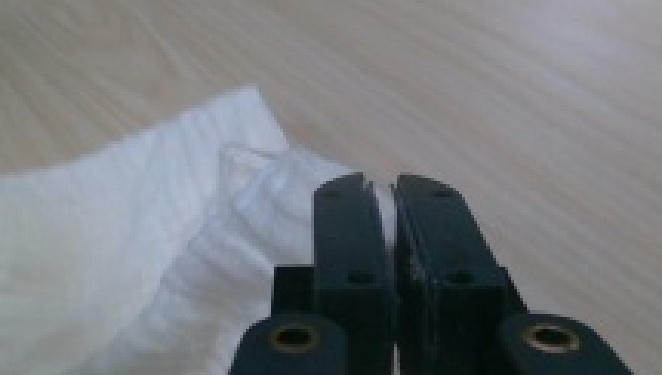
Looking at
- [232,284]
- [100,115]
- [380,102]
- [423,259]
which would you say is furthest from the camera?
[100,115]

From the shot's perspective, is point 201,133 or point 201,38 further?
point 201,38

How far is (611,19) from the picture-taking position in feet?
0.974

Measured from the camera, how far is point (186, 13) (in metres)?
0.371

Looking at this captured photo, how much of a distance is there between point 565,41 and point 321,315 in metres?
0.252

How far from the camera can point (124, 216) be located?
27.0 cm

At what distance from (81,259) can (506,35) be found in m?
0.207

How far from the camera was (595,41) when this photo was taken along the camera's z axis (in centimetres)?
29.0

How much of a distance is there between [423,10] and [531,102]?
84 millimetres

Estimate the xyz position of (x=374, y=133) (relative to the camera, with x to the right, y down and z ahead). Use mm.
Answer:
(18, -22, 280)

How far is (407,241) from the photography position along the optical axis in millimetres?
91

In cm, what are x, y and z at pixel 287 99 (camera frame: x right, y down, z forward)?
(-2.0, -4.0, 30.5)

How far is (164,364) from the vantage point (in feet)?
0.680

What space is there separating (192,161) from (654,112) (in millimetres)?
185

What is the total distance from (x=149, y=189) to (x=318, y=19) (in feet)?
0.422

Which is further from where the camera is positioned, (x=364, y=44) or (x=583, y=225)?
(x=364, y=44)

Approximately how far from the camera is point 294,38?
335 millimetres

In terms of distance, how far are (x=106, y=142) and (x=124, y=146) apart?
0.59 inches

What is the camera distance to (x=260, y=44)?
1.109 ft

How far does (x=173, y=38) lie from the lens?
0.357 metres

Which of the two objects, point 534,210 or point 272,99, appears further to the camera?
point 272,99

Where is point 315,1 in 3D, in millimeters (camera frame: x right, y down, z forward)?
(-8, -98, 353)

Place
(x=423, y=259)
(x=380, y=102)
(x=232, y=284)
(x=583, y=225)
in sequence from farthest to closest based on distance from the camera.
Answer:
1. (x=380, y=102)
2. (x=583, y=225)
3. (x=232, y=284)
4. (x=423, y=259)
